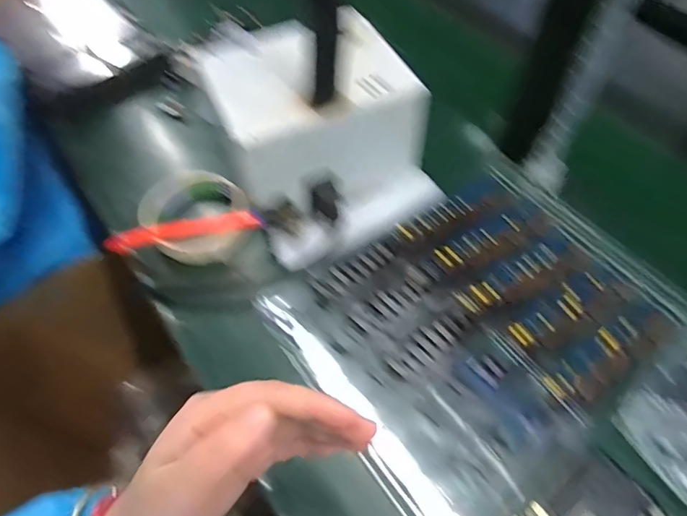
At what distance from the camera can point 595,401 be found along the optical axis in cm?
32.0

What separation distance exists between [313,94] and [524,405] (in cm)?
27.3

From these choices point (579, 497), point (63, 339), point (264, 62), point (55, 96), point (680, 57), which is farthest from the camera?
point (680, 57)

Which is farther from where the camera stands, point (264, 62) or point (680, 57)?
point (680, 57)

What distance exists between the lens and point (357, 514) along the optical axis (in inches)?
12.20

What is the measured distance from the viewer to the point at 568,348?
348 millimetres

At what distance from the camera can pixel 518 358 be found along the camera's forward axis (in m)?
0.342

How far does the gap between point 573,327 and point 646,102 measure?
76.4 centimetres

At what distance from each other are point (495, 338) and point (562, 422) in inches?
2.83

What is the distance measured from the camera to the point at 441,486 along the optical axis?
29.6cm

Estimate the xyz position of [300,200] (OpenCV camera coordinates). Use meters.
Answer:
(-0.037, -0.050, 0.405)

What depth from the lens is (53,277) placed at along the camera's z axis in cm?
62.6

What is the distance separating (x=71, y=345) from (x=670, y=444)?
0.753 metres

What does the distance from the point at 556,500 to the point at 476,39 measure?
561 millimetres

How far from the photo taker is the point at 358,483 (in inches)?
12.42

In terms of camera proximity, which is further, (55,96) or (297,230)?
(55,96)

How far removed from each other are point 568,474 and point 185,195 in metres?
0.375

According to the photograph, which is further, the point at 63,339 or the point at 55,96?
the point at 63,339

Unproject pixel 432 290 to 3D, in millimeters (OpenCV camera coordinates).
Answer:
(71, 26, 368)

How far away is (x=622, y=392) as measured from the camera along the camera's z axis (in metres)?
0.323

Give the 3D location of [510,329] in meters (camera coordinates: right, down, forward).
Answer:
(0.129, 0.055, 0.355)

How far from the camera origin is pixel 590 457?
289mm

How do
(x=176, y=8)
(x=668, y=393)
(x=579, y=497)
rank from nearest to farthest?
(x=579, y=497)
(x=668, y=393)
(x=176, y=8)
